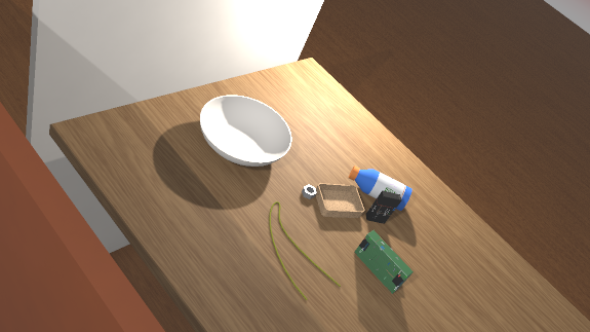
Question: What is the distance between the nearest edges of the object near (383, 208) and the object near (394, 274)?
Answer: 0.080m

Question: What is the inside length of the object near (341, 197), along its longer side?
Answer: 0.088m

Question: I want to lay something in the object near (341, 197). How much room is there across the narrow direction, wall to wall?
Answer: 0.068m

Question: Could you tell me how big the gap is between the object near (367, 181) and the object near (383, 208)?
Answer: 0.029m

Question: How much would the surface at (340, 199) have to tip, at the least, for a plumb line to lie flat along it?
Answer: 90°

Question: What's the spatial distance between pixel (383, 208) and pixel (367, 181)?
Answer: 0.076m

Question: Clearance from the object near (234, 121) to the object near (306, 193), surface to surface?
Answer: 0.076m

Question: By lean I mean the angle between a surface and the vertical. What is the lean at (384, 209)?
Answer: 0°

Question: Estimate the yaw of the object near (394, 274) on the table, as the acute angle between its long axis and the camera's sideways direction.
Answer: 47°

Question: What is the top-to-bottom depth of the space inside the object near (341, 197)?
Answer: 0.019m

